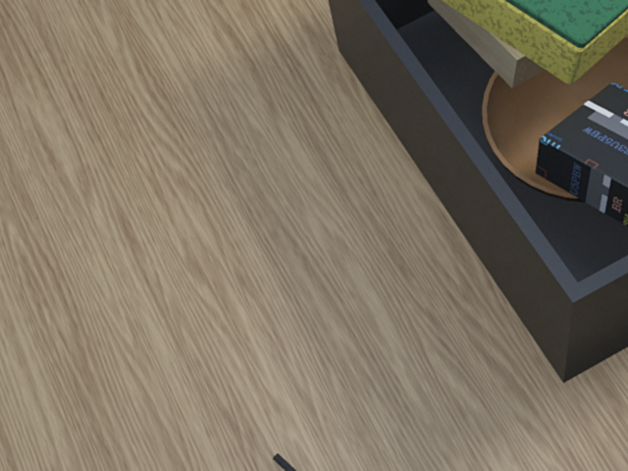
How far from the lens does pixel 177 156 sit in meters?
0.819

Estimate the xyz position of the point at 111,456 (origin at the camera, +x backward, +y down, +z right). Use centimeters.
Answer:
(-72.0, 13.8, -12.7)

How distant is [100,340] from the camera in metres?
0.760

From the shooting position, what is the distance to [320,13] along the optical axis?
860 mm

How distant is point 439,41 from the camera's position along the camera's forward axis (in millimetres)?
828

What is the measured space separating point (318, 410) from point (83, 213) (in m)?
0.227

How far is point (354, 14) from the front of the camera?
2.415 ft

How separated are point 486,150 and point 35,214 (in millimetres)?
319

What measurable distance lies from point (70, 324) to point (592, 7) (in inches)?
15.51

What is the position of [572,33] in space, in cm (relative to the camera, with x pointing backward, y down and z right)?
(-67.8, -12.0, 15.4)

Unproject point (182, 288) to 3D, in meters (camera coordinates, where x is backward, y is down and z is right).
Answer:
(-0.768, 0.036, -0.088)

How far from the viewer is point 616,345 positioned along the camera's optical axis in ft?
2.261

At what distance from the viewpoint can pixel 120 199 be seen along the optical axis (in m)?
0.809

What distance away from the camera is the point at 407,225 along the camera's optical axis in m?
0.765

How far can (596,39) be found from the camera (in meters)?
0.687
